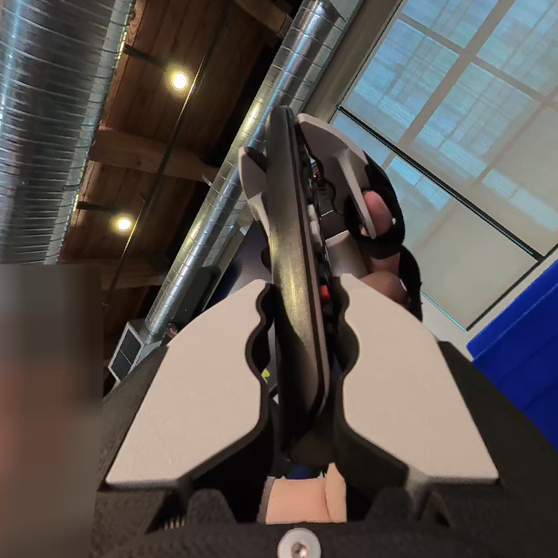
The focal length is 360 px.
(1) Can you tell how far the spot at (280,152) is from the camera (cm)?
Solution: 15.9 cm
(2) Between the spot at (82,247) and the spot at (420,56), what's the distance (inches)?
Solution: 123.7 in
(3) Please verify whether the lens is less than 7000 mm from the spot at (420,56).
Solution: yes
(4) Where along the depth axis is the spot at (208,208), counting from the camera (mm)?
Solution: 3044 mm
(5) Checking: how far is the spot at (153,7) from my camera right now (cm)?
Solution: 243.9 cm
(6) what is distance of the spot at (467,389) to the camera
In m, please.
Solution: 0.077 m
